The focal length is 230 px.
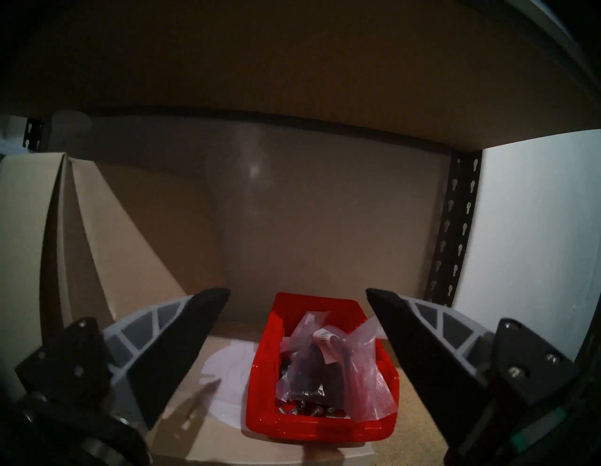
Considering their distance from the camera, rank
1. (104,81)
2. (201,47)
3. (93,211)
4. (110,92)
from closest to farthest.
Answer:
1. (93,211)
2. (201,47)
3. (104,81)
4. (110,92)

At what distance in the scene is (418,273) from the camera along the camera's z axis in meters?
0.42

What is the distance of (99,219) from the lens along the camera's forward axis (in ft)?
0.44

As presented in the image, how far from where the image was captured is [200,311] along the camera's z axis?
8.7cm

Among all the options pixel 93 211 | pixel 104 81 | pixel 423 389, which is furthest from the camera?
pixel 104 81

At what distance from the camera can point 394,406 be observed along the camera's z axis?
131 millimetres

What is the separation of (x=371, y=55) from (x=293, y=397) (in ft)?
0.96

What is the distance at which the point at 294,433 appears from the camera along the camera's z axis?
13.7 centimetres

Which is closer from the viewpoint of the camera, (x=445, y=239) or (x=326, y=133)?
(x=326, y=133)

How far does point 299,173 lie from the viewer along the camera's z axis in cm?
38.9

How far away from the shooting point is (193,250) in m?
0.27

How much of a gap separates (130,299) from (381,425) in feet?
0.65

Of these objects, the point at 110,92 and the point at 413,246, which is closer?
the point at 110,92

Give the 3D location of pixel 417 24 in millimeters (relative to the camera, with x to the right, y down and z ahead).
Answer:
(75, -131, 116)

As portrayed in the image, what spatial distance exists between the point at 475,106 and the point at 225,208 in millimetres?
381

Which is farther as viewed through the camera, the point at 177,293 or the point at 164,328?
the point at 177,293

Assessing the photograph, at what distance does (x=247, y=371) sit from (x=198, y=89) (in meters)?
0.34

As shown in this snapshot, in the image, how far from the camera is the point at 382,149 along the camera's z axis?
1.240 ft

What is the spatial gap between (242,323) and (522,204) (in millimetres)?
601

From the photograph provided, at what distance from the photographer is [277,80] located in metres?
0.23

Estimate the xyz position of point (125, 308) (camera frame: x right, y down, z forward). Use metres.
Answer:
(-0.119, 0.053, 0.140)

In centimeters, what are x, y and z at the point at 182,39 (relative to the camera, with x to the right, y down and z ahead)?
(-9.6, -15.9, 15.7)

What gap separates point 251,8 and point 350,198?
1.032 ft
